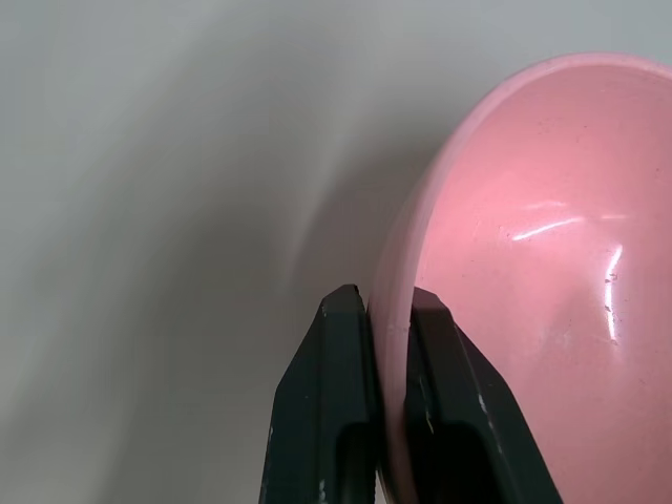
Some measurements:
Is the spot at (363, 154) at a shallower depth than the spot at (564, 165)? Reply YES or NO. NO.
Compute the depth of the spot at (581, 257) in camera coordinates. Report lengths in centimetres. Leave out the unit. 13.7
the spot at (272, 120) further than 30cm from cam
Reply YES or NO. NO.
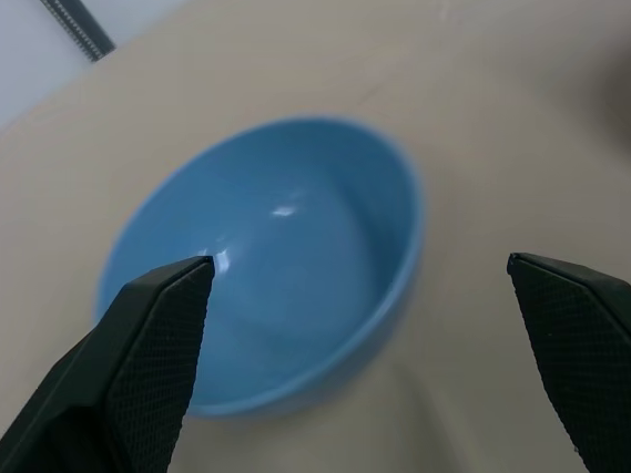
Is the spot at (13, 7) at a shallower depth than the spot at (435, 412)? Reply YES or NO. NO.
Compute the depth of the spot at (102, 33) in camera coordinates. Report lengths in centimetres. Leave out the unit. 69.2
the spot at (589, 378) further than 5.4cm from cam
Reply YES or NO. YES.
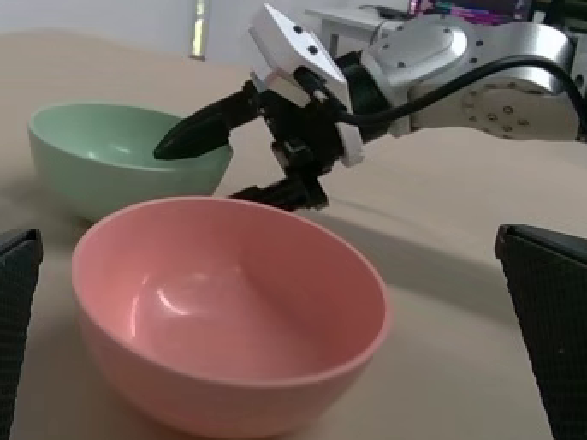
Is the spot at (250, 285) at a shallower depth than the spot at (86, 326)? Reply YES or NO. NO.
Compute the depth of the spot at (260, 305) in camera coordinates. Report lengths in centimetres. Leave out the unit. 32.8
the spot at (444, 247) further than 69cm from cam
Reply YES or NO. NO.
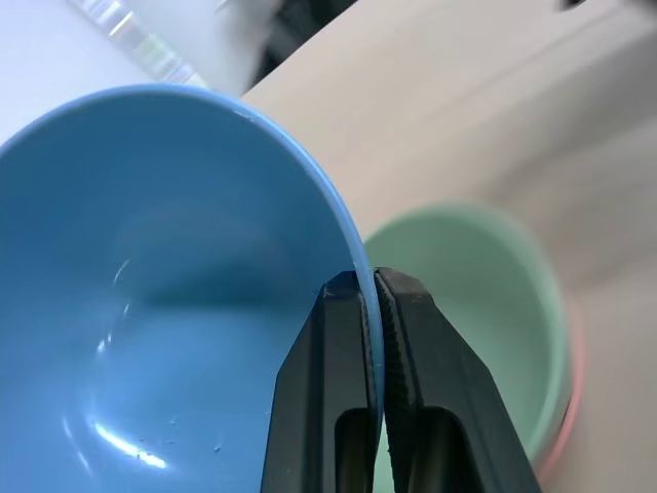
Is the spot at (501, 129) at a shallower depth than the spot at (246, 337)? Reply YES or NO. NO.
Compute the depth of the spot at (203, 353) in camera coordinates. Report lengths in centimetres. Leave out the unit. 12.9
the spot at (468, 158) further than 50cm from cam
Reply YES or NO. NO.
